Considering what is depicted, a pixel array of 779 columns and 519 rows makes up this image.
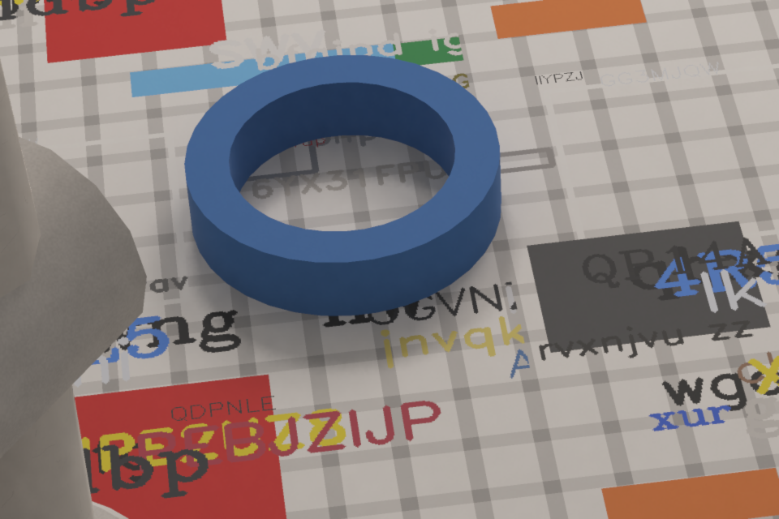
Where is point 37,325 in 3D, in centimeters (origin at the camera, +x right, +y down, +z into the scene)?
(-8.9, 1.7, 77.0)

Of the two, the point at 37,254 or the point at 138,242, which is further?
the point at 138,242

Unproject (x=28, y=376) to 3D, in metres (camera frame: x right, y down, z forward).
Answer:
(-0.091, 0.030, 0.770)

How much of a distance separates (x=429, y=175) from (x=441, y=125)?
0.82 inches

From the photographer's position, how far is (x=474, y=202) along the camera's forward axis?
1002 mm

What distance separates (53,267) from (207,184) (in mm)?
241

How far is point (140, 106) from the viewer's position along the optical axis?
1.08 m

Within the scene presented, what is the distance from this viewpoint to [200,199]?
1.01 metres

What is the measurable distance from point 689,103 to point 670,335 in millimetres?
116

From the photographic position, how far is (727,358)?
3.205ft

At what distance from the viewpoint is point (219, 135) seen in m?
1.03

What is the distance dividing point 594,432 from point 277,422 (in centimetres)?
10.0

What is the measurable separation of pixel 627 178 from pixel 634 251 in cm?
3.7

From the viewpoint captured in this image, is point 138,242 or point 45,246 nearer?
point 45,246

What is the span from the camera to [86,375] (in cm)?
98.5

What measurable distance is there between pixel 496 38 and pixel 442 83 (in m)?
0.06

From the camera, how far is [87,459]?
3.143ft

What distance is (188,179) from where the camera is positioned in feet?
3.33

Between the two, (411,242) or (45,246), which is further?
(411,242)

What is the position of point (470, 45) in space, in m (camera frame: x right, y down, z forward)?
(0.029, -0.077, 1.100)

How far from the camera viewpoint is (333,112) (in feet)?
3.47
